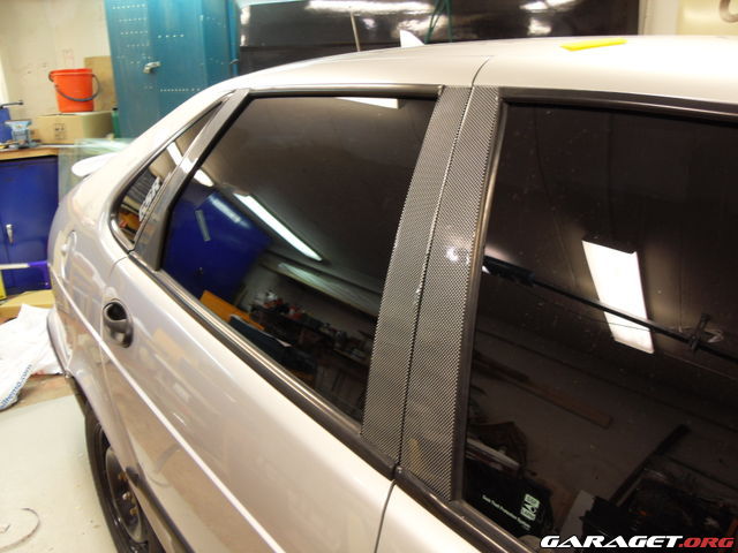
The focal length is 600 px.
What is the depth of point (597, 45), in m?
0.858
